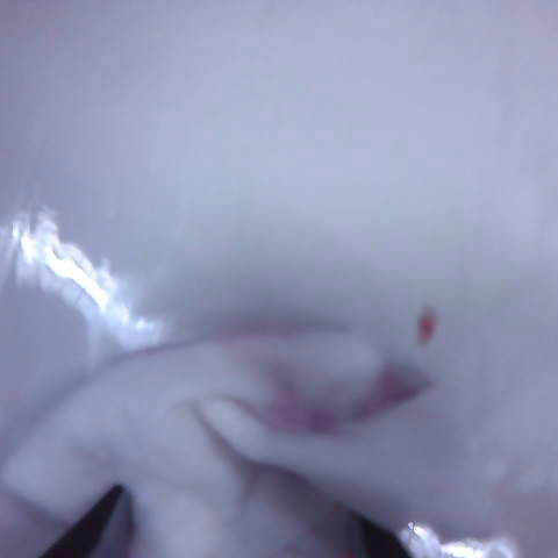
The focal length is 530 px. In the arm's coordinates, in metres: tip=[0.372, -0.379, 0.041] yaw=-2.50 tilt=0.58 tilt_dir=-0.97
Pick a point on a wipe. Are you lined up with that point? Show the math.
Wipe: at (256, 430)
Going straight down, the gripper lands at: (236, 491)
Gap right in the image ≈ 0.003 m
Gap up in the image ≈ 0.011 m
Image right, in the arm's axes = (cos(yaw), sin(yaw)) = (cos(-2.50), sin(-2.50)) = (-0.801, -0.598)
Image up, in the arm's axes = (-sin(yaw), cos(yaw)) = (0.598, -0.801)
Move = gap right · image right + gap up · image up = 0.003 · (-0.801, -0.598) + 0.011 · (0.598, -0.801) = (0.004, -0.011) m
New position = tip + move = (0.372, -0.379) + (0.004, -0.011) = (0.376, -0.390) m
Length of the move = √(0.004² + (-0.011)²) = 0.012 m
Lined up (within 0.02 m)? 0.012 < 0.02, so yes
